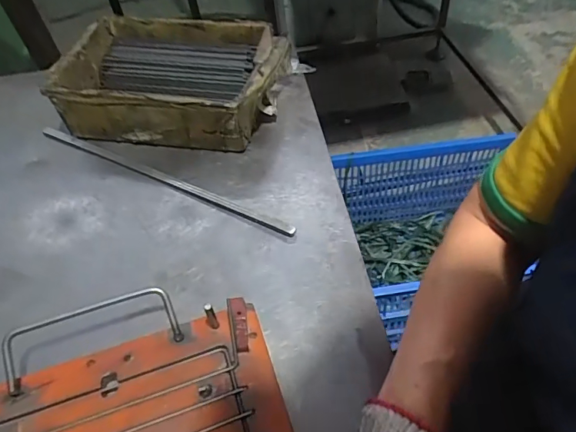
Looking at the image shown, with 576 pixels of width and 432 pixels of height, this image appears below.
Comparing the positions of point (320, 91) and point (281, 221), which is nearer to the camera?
point (281, 221)

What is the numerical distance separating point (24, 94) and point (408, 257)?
3.088ft

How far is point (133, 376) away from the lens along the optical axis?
38.4 cm

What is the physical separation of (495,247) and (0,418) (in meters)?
0.402

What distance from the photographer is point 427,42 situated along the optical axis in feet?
5.908

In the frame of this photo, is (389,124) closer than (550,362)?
No

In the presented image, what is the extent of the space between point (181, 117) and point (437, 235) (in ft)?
3.024

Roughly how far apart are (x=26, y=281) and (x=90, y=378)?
150mm

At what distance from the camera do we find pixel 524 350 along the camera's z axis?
0.303 m

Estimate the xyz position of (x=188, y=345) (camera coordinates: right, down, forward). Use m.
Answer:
(-0.084, 0.110, 0.394)

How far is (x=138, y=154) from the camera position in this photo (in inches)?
22.49

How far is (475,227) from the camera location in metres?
0.346

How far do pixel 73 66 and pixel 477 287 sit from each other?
54.4cm

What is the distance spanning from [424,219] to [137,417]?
108.2cm

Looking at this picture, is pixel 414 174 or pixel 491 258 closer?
pixel 491 258

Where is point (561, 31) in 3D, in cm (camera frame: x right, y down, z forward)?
(122.4, -82.7, 195.1)

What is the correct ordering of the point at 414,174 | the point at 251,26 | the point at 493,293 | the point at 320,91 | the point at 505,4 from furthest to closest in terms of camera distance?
1. the point at 505,4
2. the point at 320,91
3. the point at 414,174
4. the point at 251,26
5. the point at 493,293

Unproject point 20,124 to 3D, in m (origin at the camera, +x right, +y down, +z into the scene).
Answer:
(-0.349, -0.120, 0.630)

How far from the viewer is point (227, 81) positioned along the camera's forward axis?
603 millimetres

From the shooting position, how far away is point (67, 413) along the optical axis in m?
0.367

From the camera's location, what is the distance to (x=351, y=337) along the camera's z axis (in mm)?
408

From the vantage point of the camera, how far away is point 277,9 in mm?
2140

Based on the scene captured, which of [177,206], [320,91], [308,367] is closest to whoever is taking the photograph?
[308,367]
